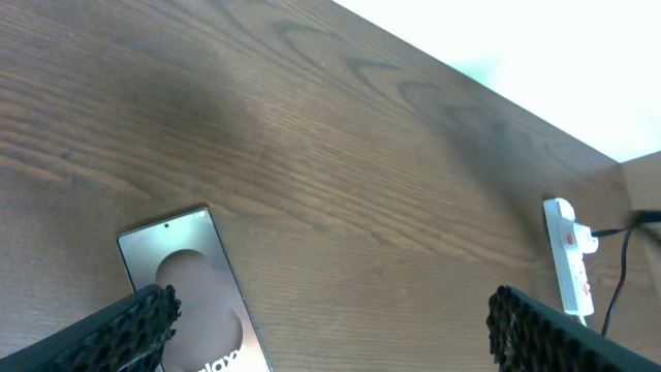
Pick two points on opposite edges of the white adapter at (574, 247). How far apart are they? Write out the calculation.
Actual size: about 20.4 cm
Endpoints: (565, 200), (588, 315)
Size in pixels = sqrt((588 - 565)^2 + (315 - 200)^2) = 117 px
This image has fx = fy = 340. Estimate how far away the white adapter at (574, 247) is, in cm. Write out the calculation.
Distance = focal length * actual size / size in pixels = 340 * 20.4 / 117 = 59.3 cm
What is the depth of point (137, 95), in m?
0.314
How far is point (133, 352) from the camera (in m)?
0.082
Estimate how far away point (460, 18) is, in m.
0.519
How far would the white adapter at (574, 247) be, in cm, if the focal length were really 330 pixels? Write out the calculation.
Distance = focal length * actual size / size in pixels = 330 * 20.4 / 117 = 57.5 cm
